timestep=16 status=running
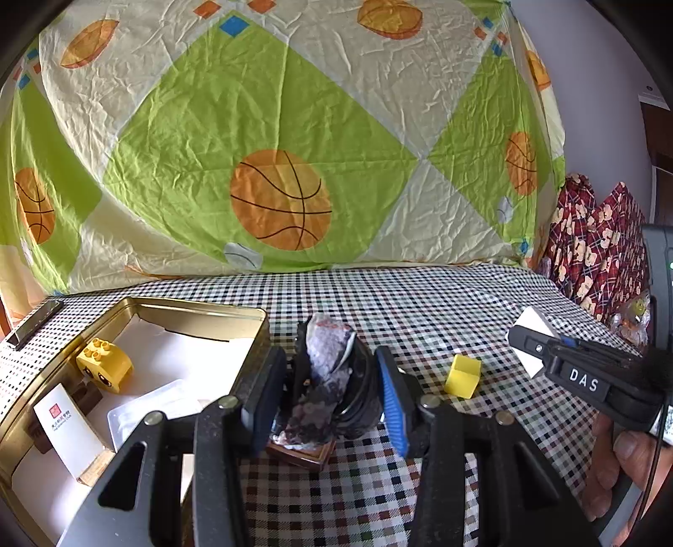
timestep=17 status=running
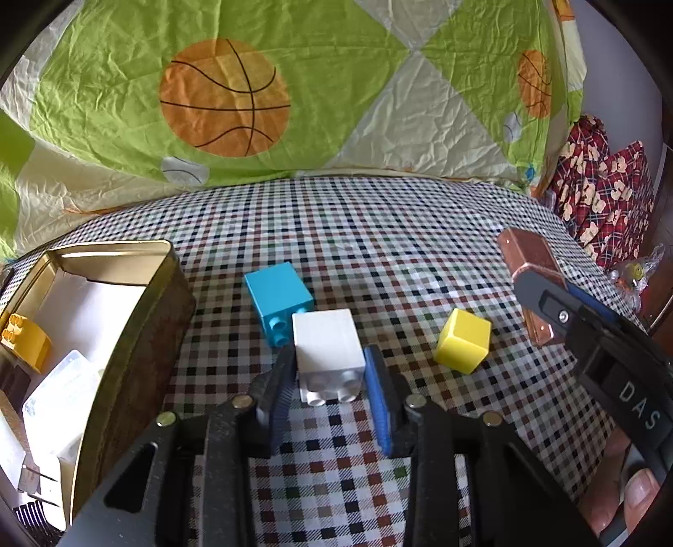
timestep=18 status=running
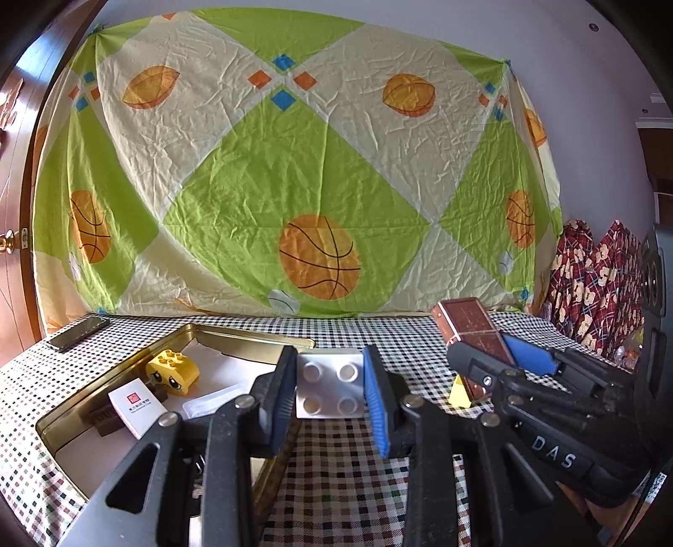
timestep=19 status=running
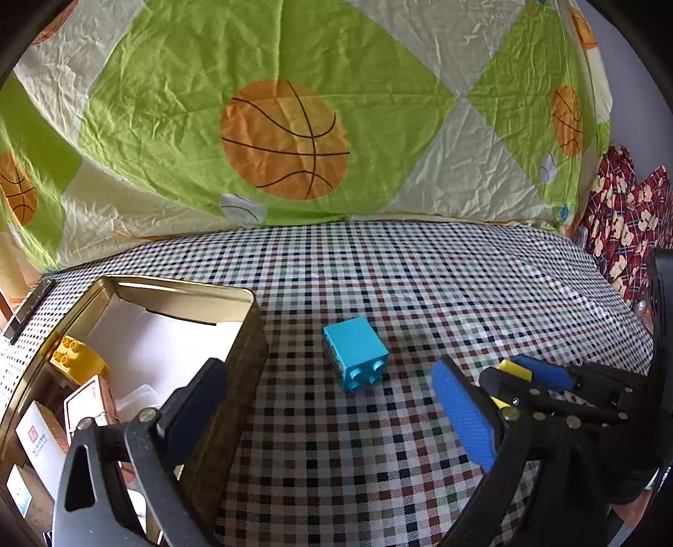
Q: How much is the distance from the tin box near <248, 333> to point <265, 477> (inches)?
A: ~3.6in
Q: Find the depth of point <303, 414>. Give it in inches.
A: ~6.2in
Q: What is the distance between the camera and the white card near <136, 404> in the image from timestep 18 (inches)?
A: ~6.4in
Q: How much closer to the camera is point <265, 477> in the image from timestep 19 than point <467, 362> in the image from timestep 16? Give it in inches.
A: 3.4in
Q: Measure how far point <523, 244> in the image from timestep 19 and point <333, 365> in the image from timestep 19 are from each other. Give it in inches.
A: ~15.5in
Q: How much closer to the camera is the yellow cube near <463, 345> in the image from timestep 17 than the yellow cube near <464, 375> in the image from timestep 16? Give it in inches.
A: 2.4in
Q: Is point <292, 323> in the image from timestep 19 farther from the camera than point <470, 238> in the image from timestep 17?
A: no
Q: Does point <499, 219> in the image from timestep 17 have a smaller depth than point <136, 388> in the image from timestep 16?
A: no
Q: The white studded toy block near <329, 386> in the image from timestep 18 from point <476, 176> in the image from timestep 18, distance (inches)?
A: ~23.8in
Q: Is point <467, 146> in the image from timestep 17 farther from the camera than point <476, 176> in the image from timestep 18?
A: no
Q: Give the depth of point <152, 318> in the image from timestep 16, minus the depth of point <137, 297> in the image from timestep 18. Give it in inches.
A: -6.7in
